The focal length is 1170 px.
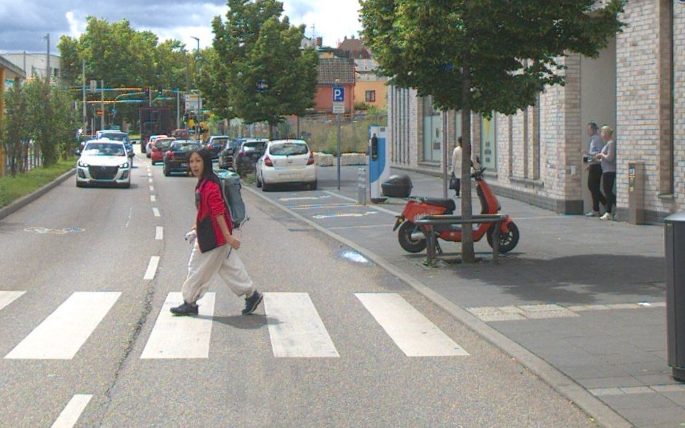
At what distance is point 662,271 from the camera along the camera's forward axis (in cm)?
1378

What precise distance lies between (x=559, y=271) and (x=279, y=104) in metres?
26.8

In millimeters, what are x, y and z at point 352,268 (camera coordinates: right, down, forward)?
(140, 680, 15312)

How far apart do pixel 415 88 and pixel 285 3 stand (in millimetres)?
27217

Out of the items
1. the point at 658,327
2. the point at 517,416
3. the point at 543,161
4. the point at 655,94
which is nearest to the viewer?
the point at 517,416

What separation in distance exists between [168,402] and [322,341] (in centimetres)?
249

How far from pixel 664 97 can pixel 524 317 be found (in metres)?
10.5

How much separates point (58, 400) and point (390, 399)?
2.05 m

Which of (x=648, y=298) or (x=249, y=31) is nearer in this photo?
(x=648, y=298)

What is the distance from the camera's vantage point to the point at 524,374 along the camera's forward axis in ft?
26.7

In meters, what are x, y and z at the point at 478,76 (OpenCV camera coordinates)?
(1.79, -1.72, 15.22)

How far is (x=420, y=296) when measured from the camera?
490 inches

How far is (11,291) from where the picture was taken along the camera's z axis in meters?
12.5

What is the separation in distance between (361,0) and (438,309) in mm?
5780

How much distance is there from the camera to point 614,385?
7580mm

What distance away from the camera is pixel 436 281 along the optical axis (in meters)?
13.6

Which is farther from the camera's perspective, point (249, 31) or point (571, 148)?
point (249, 31)

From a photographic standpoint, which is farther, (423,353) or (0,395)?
(423,353)

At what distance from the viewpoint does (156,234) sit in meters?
20.6

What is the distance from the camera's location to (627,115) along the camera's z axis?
2096 centimetres

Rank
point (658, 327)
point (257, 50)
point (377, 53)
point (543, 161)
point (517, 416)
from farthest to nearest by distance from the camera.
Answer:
point (257, 50), point (543, 161), point (377, 53), point (658, 327), point (517, 416)

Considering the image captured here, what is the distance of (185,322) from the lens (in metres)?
10.5

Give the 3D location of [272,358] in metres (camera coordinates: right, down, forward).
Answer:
(-0.52, 1.01, 8.64)
